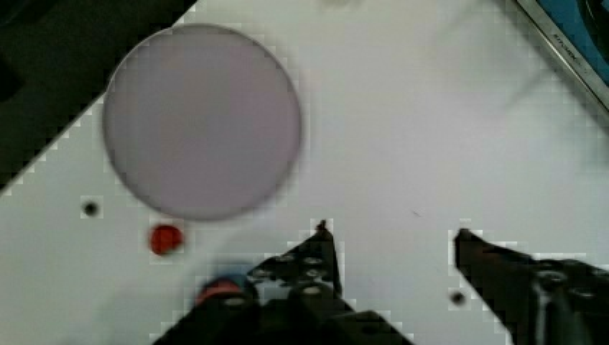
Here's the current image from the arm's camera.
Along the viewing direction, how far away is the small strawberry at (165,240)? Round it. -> 51 cm
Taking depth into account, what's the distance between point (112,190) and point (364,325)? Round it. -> 49 cm
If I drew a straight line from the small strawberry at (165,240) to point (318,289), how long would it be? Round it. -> 44 cm
